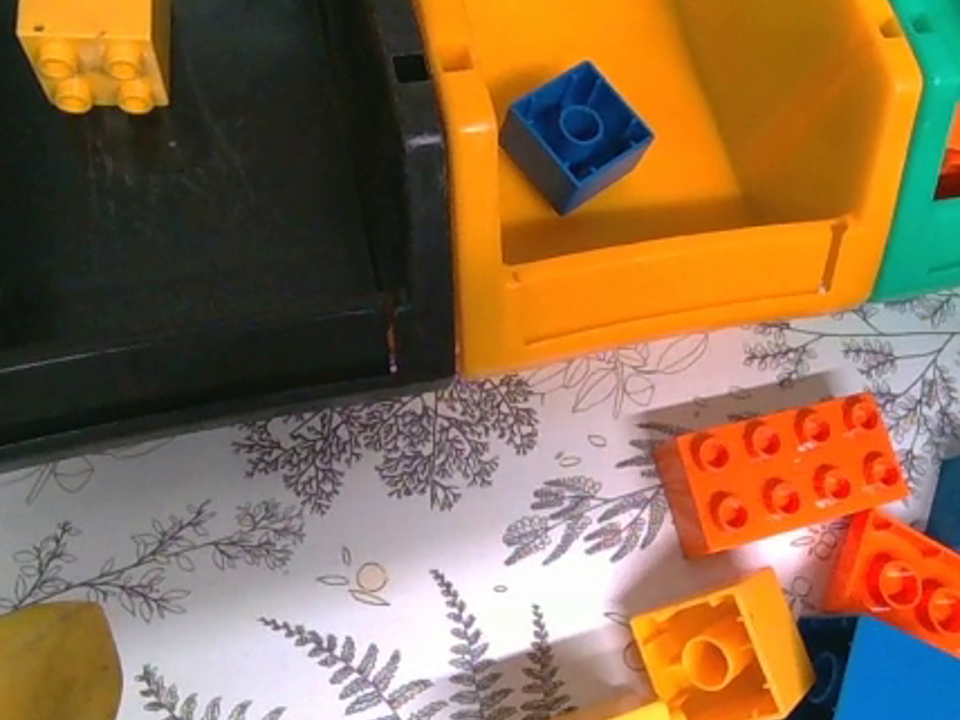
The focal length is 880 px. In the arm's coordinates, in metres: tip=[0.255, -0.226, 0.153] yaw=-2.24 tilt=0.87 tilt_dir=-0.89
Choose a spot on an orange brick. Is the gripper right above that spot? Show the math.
Orange brick: at (781, 472)
Going straight down, the gripper lands at: (412, 661)
Error right in the picture ~ 0.096 m
Error up in the picture ~ 0.046 m
Picture right, in the arm's axes = (cos(yaw), sin(yaw)) = (cos(-2.24), sin(-2.24)) = (-0.620, -0.784)
Picture up, in the arm's axes = (-sin(yaw), cos(yaw)) = (0.784, -0.620)
Move = error right * picture right + error up * picture up = 0.096 * (-0.620, -0.784) + 0.046 * (0.784, -0.620) = (-0.023, -0.104) m
Goal = tip + move = (0.255, -0.226) + (-0.023, -0.104) = (0.232, -0.330) m
Distance to move = sqrt((-0.023)**2 + (-0.104)**2) = 0.107 m
Lined up (within 0.02 m)? 0.107 >= 0.02, so no
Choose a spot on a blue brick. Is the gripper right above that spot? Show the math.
Blue brick: at (573, 135)
Going straight down, the gripper lands at: (412, 661)
Error right in the picture ~ 0.040 m
Error up in the picture ~ 0.146 m
Picture right, in the arm's axes = (cos(yaw), sin(yaw)) = (cos(-2.24), sin(-2.24)) = (-0.620, -0.784)
Picture up, in the arm's axes = (-sin(yaw), cos(yaw)) = (0.784, -0.620)
Move = error right * picture right + error up * picture up = 0.040 * (-0.620, -0.784) + 0.146 * (0.784, -0.620) = (0.090, -0.122) m
Goal = tip + move = (0.255, -0.226) + (0.090, -0.122) = (0.345, -0.348) m
Distance to move = sqrt(0.090**2 + (-0.122)**2) = 0.152 m
Lined up (within 0.02 m)? 0.152 >= 0.02, so no
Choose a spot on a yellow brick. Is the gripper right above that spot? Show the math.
Yellow brick: at (93, 3)
Going straight down, the gripper lands at: (412, 661)
Error right in the picture ~ -0.093 m
Error up in the picture ~ 0.157 m
Picture right, in the arm's axes = (cos(yaw), sin(yaw)) = (cos(-2.24), sin(-2.24)) = (-0.620, -0.784)
Picture up, in the arm's axes = (-sin(yaw), cos(yaw)) = (0.784, -0.620)
Move = error right * picture right + error up * picture up = -0.093 * (-0.620, -0.784) + 0.157 * (0.784, -0.620) = (0.181, -0.024) m
Goal = tip + move = (0.255, -0.226) + (0.181, -0.024) = (0.436, -0.250) m
Distance to move = sqrt(0.181**2 + (-0.024)**2) = 0.183 m
Lined up (within 0.02 m)? 0.183 >= 0.02, so no
